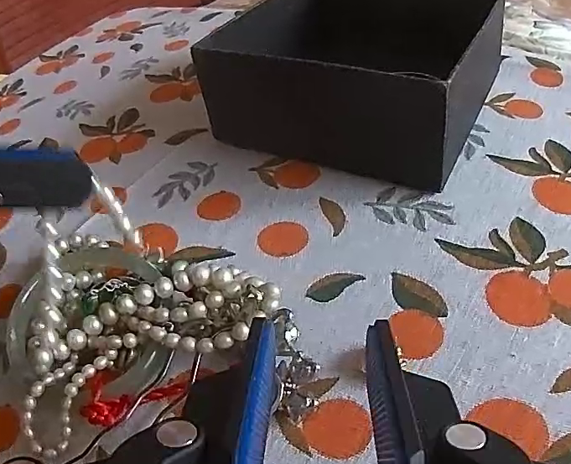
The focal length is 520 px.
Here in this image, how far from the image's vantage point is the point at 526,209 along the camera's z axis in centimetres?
20.6

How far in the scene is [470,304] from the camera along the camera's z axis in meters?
0.176

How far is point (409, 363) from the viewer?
6.48 inches

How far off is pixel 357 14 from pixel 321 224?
0.531ft

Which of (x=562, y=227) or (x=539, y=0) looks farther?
(x=539, y=0)

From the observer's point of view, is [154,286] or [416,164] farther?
[416,164]

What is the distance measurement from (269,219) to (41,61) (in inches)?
13.14

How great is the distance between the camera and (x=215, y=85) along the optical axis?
0.801 ft

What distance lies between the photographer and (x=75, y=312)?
0.184 m

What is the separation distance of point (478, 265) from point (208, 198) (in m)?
0.126

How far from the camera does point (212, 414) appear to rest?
0.087 meters

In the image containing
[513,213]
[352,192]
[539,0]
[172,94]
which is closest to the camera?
[513,213]

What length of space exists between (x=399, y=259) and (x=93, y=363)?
123mm

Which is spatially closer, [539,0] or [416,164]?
[416,164]

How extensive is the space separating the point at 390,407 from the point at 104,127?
10.81 inches

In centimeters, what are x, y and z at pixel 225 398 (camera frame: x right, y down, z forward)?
(-1.1, 3.1, 9.1)

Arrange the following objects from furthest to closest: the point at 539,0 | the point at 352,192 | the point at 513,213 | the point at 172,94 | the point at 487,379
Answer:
the point at 539,0, the point at 172,94, the point at 352,192, the point at 513,213, the point at 487,379

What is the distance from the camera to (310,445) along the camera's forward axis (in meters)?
0.149

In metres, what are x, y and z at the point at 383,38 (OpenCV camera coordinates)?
(0.060, -0.121, 0.303)

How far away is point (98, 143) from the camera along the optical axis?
29.6cm

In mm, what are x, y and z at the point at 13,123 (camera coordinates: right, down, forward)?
(-203, -78, 341)

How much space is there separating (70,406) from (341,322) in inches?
4.08

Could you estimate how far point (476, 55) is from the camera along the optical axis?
0.214 metres
